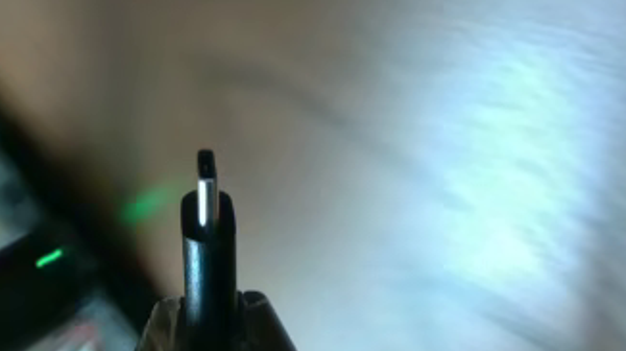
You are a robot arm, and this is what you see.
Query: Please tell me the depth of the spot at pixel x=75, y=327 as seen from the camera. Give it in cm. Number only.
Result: 36.4
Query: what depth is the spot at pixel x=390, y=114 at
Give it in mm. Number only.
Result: 207
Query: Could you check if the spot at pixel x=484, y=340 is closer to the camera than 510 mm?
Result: yes
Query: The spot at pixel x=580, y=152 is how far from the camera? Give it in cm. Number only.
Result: 17.6
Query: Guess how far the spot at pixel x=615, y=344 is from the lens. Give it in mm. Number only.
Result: 197
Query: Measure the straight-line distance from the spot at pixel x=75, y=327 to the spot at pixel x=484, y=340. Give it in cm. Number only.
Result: 24.3
